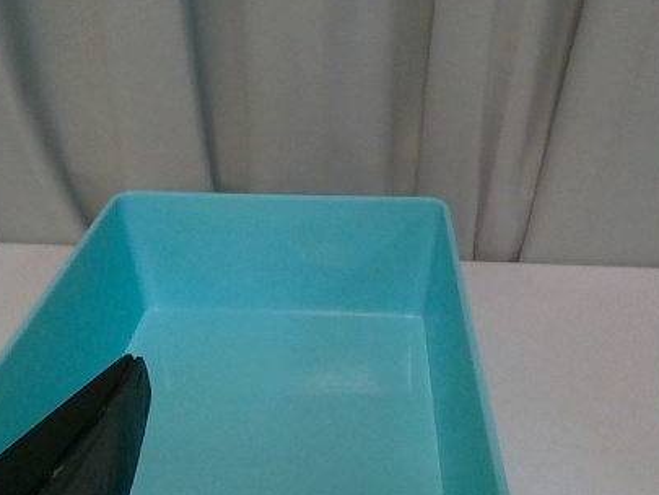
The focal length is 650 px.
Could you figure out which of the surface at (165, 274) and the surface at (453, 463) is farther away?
surface at (165, 274)
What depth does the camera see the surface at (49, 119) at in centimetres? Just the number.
53.9
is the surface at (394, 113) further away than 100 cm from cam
no
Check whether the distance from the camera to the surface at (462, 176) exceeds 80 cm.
no
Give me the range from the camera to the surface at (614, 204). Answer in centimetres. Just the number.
53.7
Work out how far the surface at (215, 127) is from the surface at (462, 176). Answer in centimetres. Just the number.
20.6
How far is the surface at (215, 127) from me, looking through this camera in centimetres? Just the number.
53.0
